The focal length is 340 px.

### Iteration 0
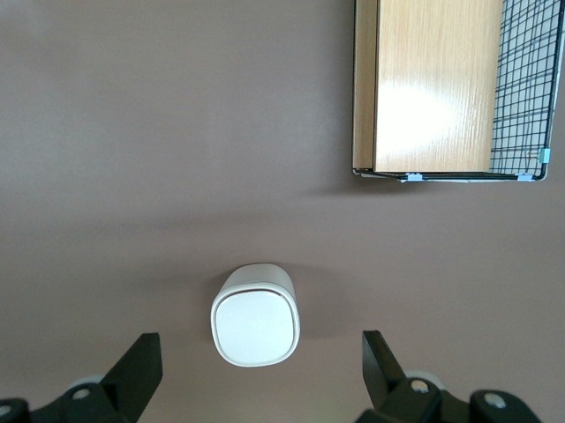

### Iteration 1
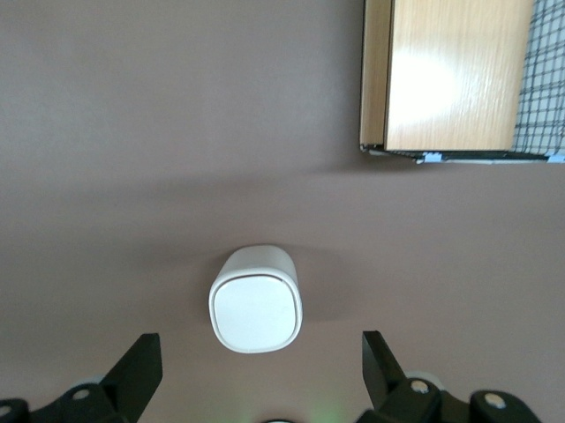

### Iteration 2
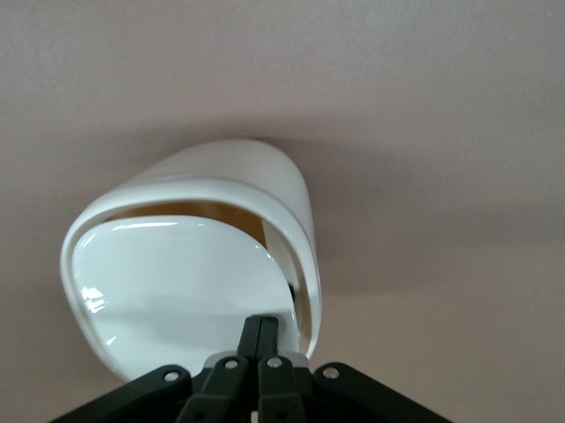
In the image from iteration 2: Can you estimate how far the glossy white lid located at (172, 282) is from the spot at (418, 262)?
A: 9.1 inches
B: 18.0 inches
A
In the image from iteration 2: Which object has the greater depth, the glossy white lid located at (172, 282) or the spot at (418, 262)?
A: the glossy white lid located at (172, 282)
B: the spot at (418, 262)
B
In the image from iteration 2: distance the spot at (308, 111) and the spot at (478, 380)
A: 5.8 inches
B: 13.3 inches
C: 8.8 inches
B
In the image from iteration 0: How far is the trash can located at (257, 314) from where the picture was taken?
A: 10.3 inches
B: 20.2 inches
B
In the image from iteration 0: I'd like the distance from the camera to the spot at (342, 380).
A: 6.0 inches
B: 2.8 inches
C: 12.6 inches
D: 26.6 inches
D
